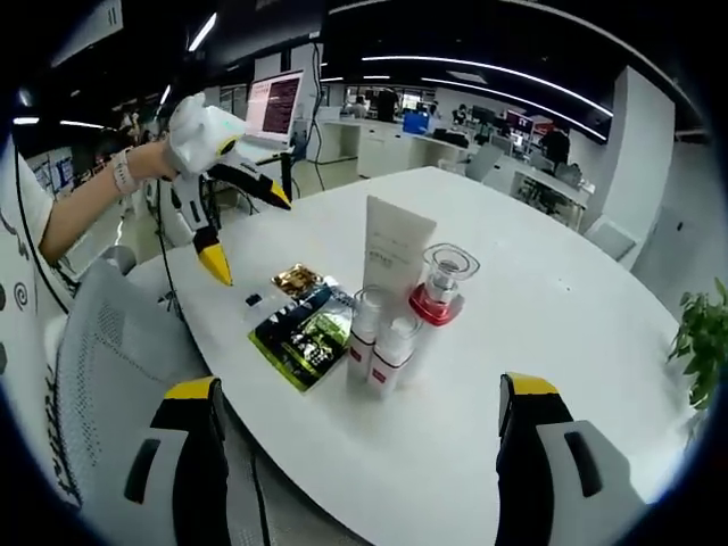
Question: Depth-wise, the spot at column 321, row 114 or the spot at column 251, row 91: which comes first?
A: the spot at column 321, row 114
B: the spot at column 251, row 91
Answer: B

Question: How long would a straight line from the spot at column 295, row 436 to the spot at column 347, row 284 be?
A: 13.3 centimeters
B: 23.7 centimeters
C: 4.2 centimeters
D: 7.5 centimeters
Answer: B

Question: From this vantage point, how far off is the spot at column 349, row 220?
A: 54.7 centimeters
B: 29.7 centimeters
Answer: A

